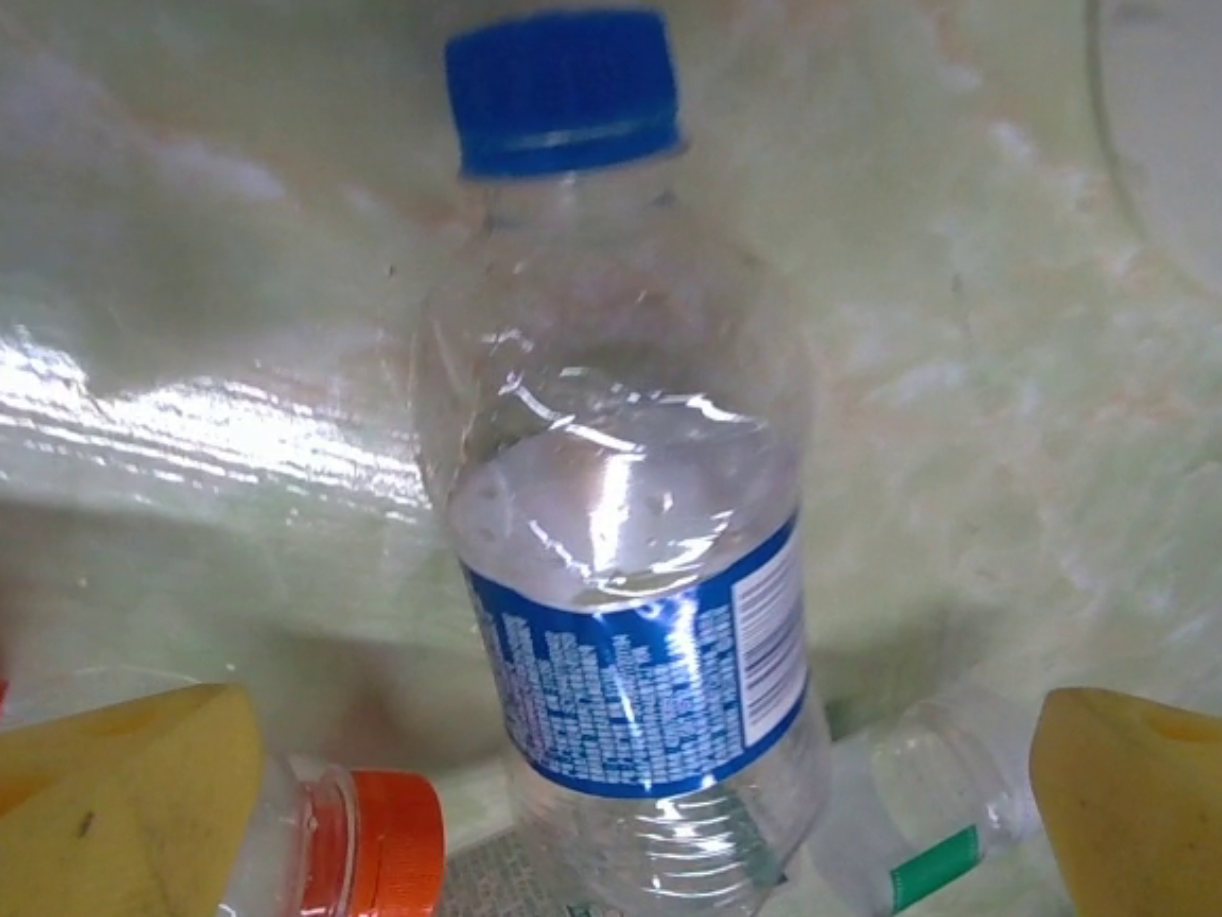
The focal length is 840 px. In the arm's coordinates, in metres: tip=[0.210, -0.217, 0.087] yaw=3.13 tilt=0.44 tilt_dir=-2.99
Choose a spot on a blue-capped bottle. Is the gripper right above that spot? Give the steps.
Blue-capped bottle: pixel (624, 565)
Spot straight below the gripper: (574, 571)
Offset right in the picture ≈ 0.006 m
Offset up in the picture ≈ 0.000 m
Picture right, in the arm's axes = (cos(yaw), sin(yaw)) = (cos(3.13), sin(3.13)) = (-1.000, 0.012)
Picture up, in the arm's axes = (-sin(yaw), cos(yaw)) = (-0.012, -1.000)
Move = offset right × picture right + offset up × picture up = 0.006 × (-1.000, 0.012) + 0.000 × (-0.012, -1.000) = (-0.006, 0.000) m
New position = tip + move = (0.210, -0.217) + (-0.006, 0.000) = (0.204, -0.217) m
Distance to move = √((-0.006)² + 0.000²) = 0.006 m
Lined up (within 0.02 m)? 0.006 < 0.02, so yes
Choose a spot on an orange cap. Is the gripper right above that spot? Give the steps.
Orange cap: pixel (393, 843)
Spot straight below the gripper: (574, 571)
Offset right in the picture ≈ -0.029 m
Offset up in the picture ≈ -0.065 m
Picture right, in the arm's axes = (cos(yaw), sin(yaw)) = (cos(3.13), sin(3.13)) = (-1.000, 0.012)
Picture up, in the arm's axes = (-sin(yaw), cos(yaw)) = (-0.012, -1.000)
Move = offset right × picture right + offset up × picture up = -0.029 × (-1.000, 0.012) + (-0.065) × (-0.012, -1.000) = (0.030, 0.065) m
New position = tip + move = (0.210, -0.217) + (0.030, 0.065) = (0.240, -0.152) m
Distance to move = √(0.030² + 0.065²) = 0.072 m
Lined up (within 0.02 m)? 0.072 ≥ 0.02, so no
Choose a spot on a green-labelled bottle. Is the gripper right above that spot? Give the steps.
Green-labelled bottle: pixel (943, 811)
Spot straight below the gripper: (574, 571)
Offset right in the picture ≈ 0.099 m
Offset up in the picture ≈ -0.111 m
Picture right, in the arm's axes = (cos(yaw), sin(yaw)) = (cos(3.13), sin(3.13)) = (-1.000, 0.012)
Picture up, in the arm's axes = (-sin(yaw), cos(yaw)) = (-0.012, -1.000)
Move = offset right × picture right + offset up × picture up = 0.099 × (-1.000, 0.012) + (-0.111) × (-0.012, -1.000) = (-0.098, 0.112) m
New position = tip + move = (0.210, -0.217) + (-0.098, 0.112) = (0.112, -0.105) m
Distance to move = √((-0.098)² + 0.112²) = 0.149 m
Lined up (within 0.02 m)? 0.149 ≥ 0.02, so no
